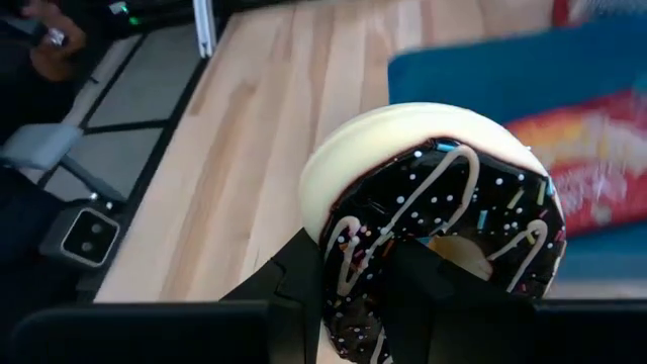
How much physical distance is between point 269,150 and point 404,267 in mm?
292

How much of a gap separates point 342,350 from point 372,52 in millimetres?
378

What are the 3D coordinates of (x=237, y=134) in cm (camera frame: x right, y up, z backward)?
(-9.8, 5.1, -37.6)

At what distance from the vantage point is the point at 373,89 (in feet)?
1.194

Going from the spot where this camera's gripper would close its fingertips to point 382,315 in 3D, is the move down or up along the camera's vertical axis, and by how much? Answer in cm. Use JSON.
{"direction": "down", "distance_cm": 1.9}

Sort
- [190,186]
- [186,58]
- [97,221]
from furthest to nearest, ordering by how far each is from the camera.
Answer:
1. [186,58]
2. [190,186]
3. [97,221]

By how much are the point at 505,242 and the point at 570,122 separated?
0.240 m

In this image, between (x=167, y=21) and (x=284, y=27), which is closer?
(x=284, y=27)

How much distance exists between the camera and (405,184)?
0.244 feet

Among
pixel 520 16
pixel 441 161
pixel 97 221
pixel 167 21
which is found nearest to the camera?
pixel 441 161

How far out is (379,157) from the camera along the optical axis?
0.244 feet

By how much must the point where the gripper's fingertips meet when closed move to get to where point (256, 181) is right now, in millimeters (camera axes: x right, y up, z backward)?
(-77, 17, -220)

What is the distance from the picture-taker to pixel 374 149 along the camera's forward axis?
0.076 m

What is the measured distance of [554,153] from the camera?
0.247 meters

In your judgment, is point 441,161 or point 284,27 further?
point 284,27

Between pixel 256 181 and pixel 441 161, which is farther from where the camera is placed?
pixel 256 181

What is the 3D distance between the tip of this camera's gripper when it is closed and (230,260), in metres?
0.204

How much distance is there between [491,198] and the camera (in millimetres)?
77

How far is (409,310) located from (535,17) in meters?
0.424

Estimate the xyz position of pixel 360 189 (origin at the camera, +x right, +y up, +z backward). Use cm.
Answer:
(0.9, -0.2, -7.4)

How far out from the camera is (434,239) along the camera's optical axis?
0.083m

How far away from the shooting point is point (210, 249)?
0.296 metres

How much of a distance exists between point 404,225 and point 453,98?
0.796 ft

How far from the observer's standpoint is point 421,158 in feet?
0.236

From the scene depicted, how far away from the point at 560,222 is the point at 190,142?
0.379 meters

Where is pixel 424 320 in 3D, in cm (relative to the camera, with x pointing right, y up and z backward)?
(2.0, -2.7, -6.3)

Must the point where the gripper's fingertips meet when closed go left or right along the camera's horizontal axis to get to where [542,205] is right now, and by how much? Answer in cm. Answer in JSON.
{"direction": "right", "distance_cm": 4.3}
